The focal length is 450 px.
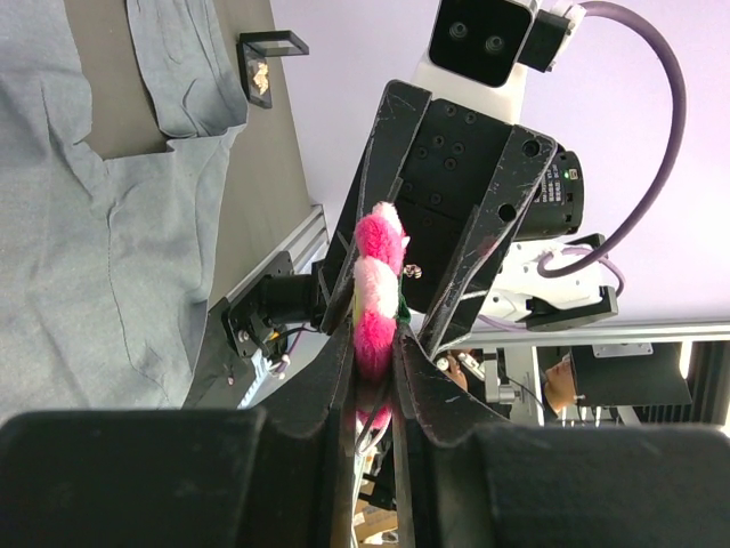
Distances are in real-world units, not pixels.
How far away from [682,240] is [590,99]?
0.966 ft

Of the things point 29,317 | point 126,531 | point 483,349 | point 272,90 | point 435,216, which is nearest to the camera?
point 126,531

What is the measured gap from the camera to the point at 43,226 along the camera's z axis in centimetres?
26.4

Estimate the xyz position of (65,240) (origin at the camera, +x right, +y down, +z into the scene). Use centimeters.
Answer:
(-20.2, -2.3, 29.2)

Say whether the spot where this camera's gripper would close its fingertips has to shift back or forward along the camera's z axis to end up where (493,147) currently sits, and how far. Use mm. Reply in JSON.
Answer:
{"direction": "forward", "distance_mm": 59}

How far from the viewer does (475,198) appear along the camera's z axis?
214 mm

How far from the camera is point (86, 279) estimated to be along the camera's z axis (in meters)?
0.310

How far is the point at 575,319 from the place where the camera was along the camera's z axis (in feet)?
1.633

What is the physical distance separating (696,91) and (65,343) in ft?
2.752

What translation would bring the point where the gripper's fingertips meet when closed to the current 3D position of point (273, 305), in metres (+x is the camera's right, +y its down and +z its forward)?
(-0.122, 0.019, 0.403)

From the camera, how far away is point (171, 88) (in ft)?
1.371

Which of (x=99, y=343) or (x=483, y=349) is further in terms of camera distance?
(x=483, y=349)

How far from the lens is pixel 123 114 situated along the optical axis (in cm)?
36.0

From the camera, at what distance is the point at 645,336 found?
0.820 m

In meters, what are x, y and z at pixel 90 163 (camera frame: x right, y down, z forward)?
(-0.201, -0.080, 0.317)

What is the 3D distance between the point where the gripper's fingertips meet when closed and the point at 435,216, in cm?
9.0

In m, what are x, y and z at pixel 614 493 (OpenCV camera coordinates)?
(0.017, 0.015, 0.030)

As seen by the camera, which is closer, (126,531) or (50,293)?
(126,531)

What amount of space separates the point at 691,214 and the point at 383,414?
0.821 m

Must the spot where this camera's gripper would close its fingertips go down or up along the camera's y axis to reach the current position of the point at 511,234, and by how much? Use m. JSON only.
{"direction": "up", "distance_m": 0.037}

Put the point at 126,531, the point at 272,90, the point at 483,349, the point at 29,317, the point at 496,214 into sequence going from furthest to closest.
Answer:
the point at 483,349 > the point at 272,90 > the point at 29,317 > the point at 496,214 > the point at 126,531

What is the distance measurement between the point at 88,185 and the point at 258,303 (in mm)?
262

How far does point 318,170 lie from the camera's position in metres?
0.792

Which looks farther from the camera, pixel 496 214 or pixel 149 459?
pixel 496 214

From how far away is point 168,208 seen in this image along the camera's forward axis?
1.285 feet

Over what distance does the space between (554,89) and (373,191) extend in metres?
0.622

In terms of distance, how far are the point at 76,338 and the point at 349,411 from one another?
0.279 metres
